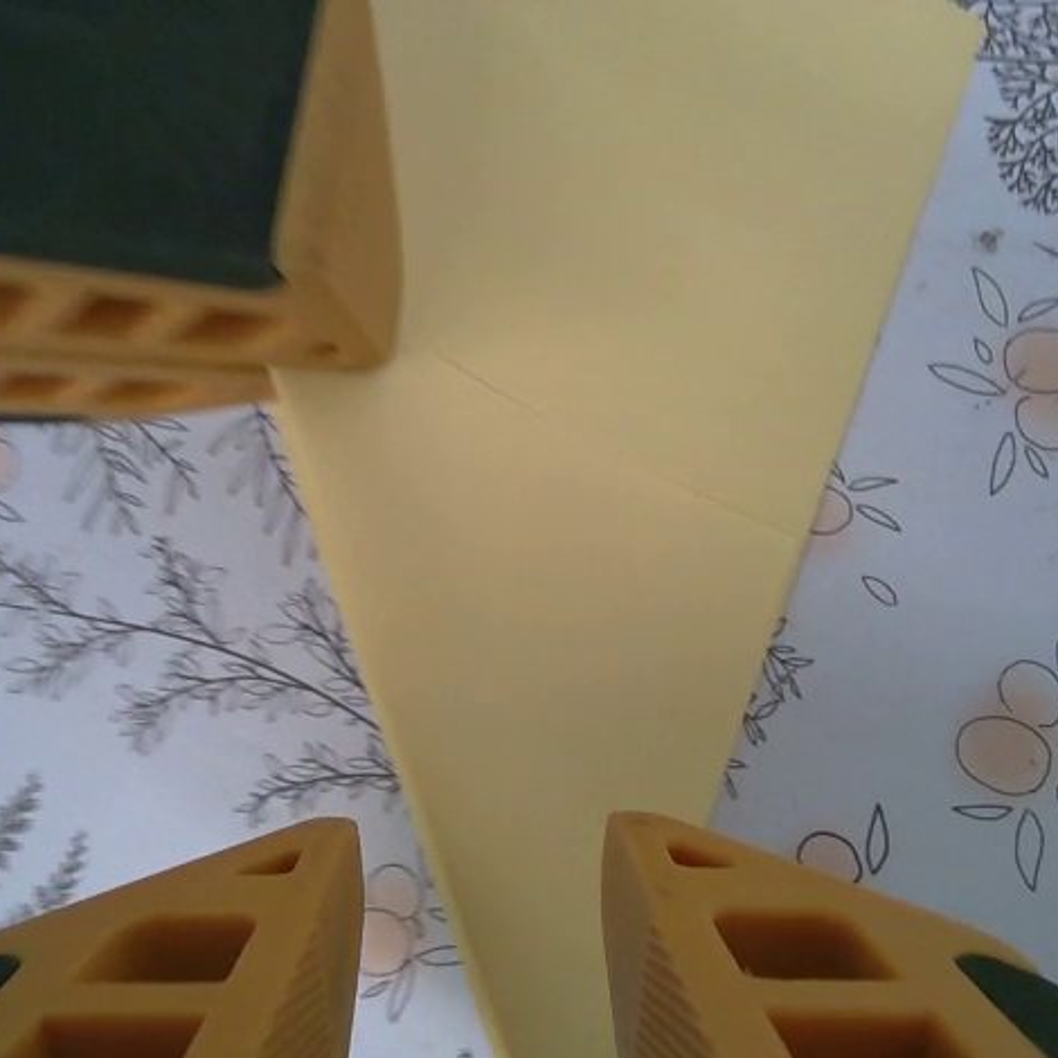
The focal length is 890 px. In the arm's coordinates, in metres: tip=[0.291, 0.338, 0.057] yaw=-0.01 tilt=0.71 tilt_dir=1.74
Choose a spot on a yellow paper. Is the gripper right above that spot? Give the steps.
Yellow paper: pixel (662, 196)
Where the gripper would land: (523, 829)
Gap right in the image: about 0.025 m
Gap up in the image: about 0.103 m
Image right, in the arm's axes = (cos(yaw), sin(yaw)) = (cos(-0.01), sin(-0.01)) = (1.000, -0.010)
Image up, in the arm's axes = (-sin(yaw), cos(yaw)) = (0.010, 1.000)
Move = gap right * image right + gap up * image up = 0.025 * (1.000, -0.010) + 0.103 * (0.010, 1.000) = (0.026, 0.103) m
Target = tip + move = (0.291, 0.338) + (0.026, 0.103) = (0.317, 0.441) m
Length of the move = sqrt(0.026^2 + 0.103^2) = 0.106 m
Lined up (within 0.02 m)? 0.106 >= 0.02, so no
